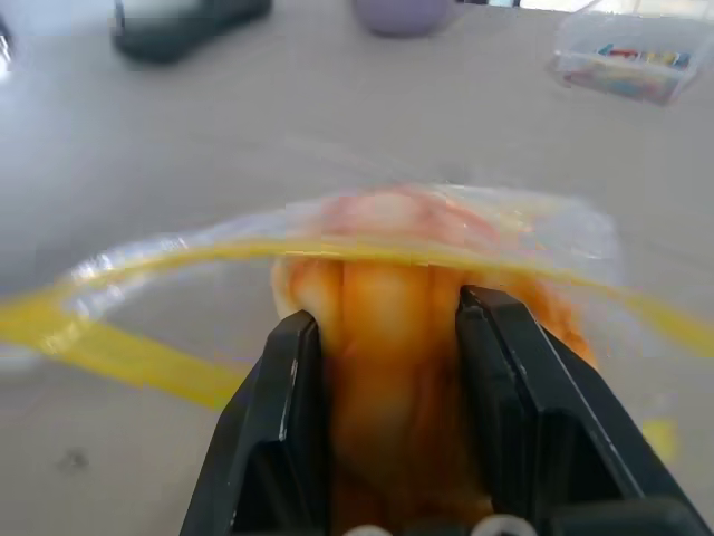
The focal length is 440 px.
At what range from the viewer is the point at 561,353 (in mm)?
67

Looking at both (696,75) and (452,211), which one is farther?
(696,75)

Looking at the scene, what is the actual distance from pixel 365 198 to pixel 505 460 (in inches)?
2.51

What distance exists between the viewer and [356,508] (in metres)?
0.073

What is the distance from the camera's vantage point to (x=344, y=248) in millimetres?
86

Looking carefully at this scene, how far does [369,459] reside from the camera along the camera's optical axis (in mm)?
72

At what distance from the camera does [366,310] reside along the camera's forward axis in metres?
0.078

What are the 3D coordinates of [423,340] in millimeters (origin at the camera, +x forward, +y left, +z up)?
(77, -12, -12)

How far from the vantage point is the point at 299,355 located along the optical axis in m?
0.072

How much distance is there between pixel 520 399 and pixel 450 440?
0.018m

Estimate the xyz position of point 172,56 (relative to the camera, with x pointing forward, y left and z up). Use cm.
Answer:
(41.3, 17.5, 20.2)

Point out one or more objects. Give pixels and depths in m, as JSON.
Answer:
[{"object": "orange snack", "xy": [391, 369], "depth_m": 0.074}]

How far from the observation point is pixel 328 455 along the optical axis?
7.4 cm

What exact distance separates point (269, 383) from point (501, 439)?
0.115ft

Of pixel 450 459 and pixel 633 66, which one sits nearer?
pixel 450 459

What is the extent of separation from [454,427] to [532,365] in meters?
0.019

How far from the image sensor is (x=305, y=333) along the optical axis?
7.8cm

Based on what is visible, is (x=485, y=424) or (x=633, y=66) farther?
(x=633, y=66)
